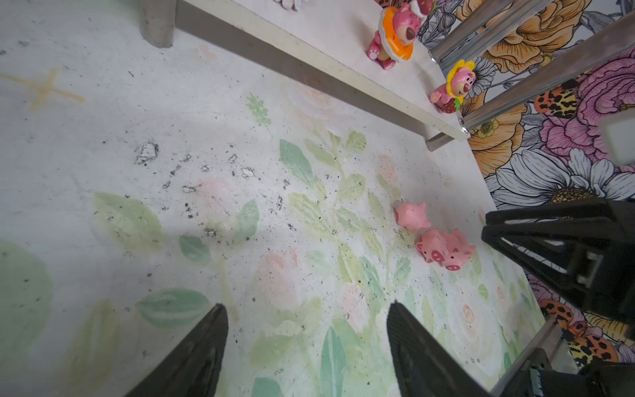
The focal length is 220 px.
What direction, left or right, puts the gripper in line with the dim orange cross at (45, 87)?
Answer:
left
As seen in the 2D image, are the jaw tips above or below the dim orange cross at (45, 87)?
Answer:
below
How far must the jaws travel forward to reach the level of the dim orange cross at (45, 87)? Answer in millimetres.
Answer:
84 mm
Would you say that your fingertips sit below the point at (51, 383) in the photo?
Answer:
no
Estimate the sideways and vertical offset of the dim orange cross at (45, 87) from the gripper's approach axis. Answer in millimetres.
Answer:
left by 155 mm and up by 80 mm
